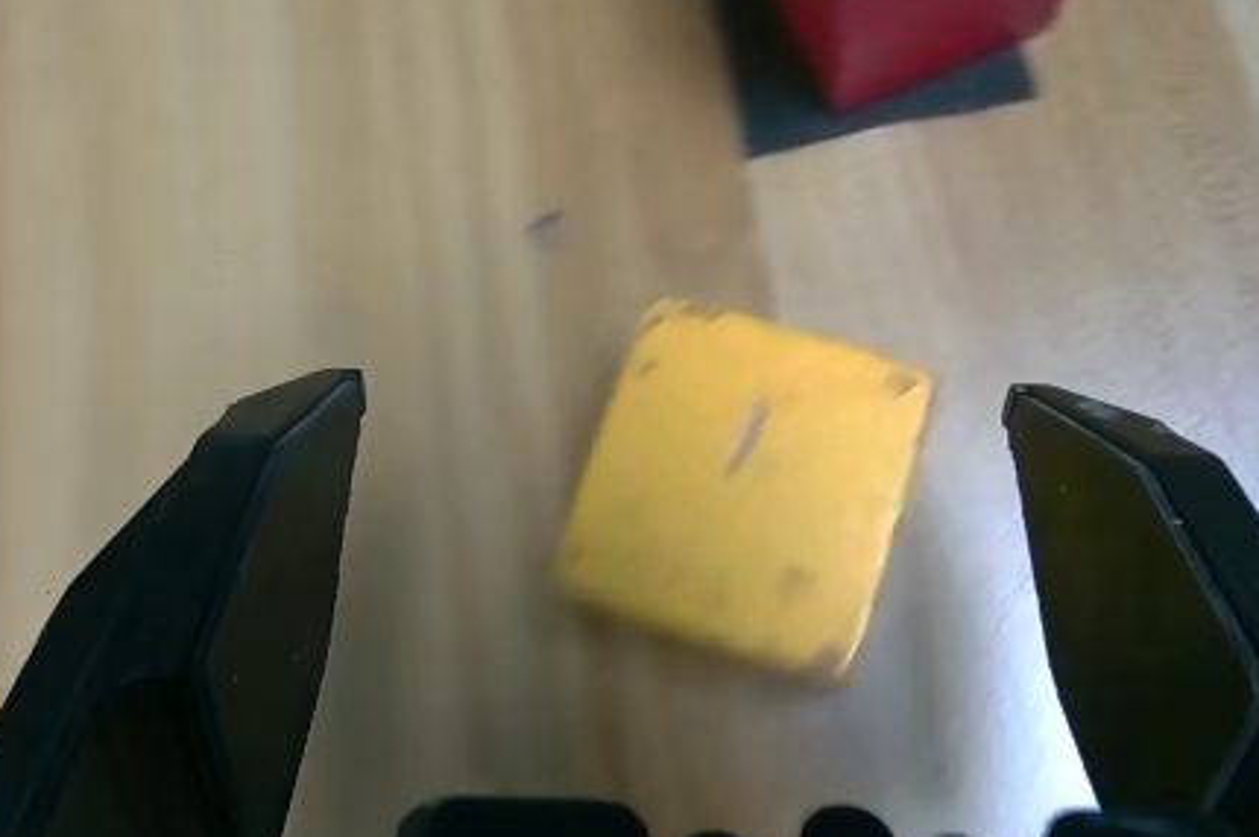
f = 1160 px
Is the yellow block located at (745, 484)'s width under 0.023 m? Return JSON. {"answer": false}
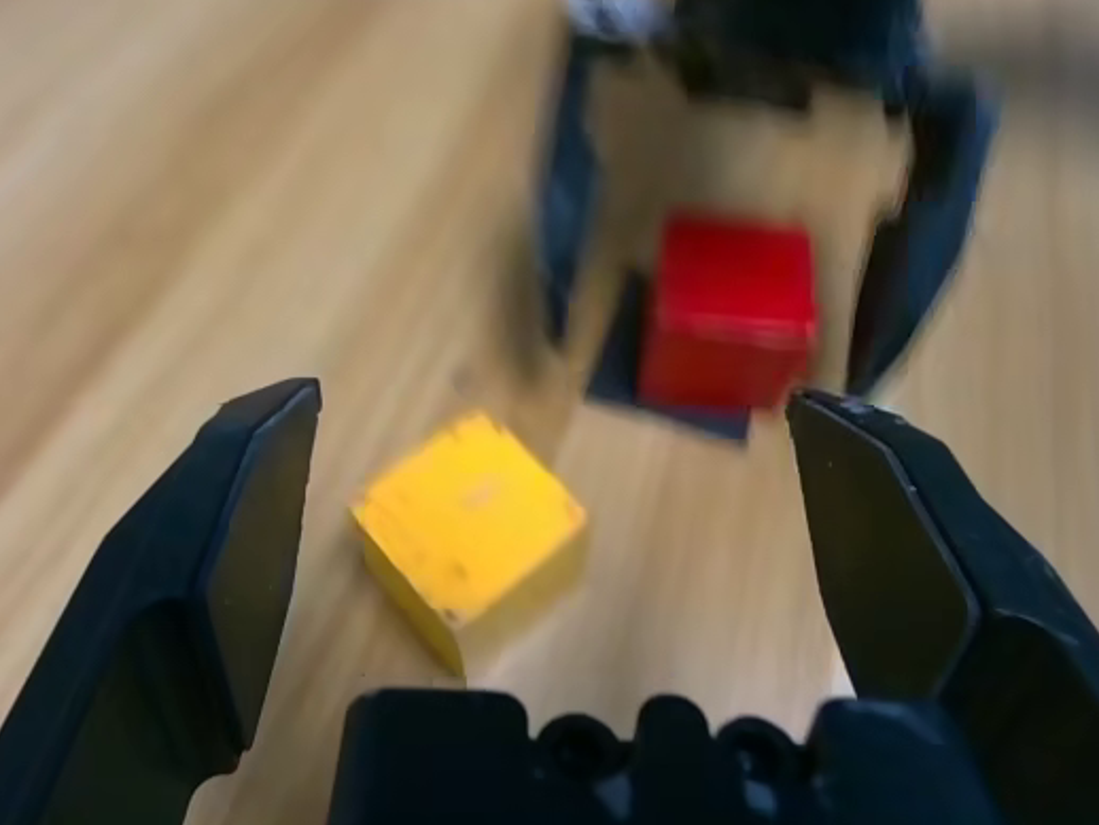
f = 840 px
Is the red block located at (728, 340)'s width under 0.02 m? Return JSON. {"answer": false}
